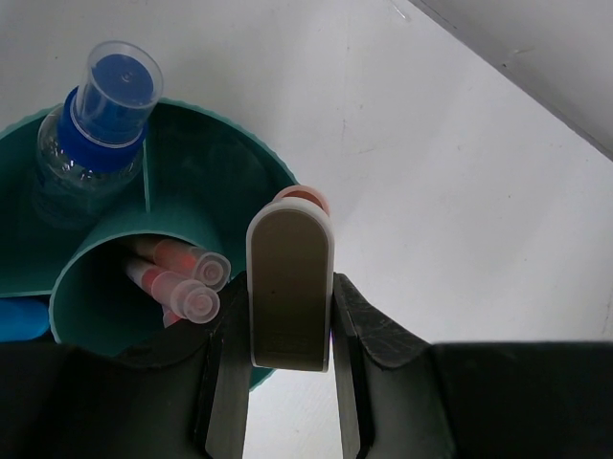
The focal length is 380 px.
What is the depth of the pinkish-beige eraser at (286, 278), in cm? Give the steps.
Real size ~ 2.7 cm
Opposite edges: (247, 278), (332, 278)
Apparent size = 332 - 247 = 85 px
Distance from the camera = focal length * real size / apparent size = 380 * 2.7 / 85 = 12.1 cm
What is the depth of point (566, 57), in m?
0.286
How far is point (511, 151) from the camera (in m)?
0.306
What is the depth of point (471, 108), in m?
0.284
